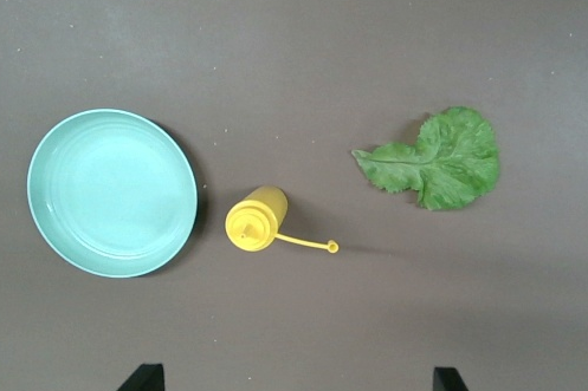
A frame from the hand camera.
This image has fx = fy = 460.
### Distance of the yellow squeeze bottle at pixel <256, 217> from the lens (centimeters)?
approx. 40.6 cm

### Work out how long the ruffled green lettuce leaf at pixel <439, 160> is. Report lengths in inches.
approx. 5.5 in

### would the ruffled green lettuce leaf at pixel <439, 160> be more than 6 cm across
yes

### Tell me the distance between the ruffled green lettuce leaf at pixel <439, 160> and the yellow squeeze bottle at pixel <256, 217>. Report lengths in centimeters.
approx. 23.6 cm

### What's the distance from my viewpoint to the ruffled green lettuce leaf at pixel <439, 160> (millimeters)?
approx. 529 mm

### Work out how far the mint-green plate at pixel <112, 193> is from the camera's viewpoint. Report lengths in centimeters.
approx. 54.7 cm

